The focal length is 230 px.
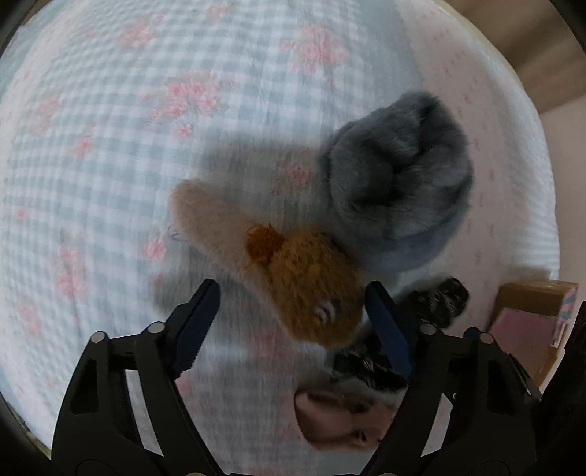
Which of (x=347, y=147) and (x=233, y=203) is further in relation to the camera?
(x=233, y=203)

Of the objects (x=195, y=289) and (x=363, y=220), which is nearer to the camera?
(x=363, y=220)

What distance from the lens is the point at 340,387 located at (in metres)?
0.137

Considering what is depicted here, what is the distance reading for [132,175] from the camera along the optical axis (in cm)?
11.0

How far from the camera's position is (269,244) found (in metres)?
0.111

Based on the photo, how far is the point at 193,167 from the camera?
0.119 meters

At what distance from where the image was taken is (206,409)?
0.378ft

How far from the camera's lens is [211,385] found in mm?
118

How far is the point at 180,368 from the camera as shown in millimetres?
60

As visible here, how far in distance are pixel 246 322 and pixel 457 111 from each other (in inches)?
10.71

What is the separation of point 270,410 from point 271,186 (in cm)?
15.9

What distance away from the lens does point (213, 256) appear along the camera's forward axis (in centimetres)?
11.3

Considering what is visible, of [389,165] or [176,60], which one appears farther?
[176,60]

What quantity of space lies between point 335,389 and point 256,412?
0.063 meters

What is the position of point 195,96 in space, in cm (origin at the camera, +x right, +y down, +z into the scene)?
(-6.2, -8.4, 11.8)

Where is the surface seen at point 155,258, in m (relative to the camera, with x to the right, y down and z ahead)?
(-0.080, 0.019, 0.114)

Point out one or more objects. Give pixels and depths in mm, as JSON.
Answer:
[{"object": "bed", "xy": [110, 147], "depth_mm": 106}, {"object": "grey fuzzy roll", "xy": [399, 176], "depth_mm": 88}, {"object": "brown plush toy", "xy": [311, 289], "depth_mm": 99}]

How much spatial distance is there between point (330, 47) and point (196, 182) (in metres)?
0.148
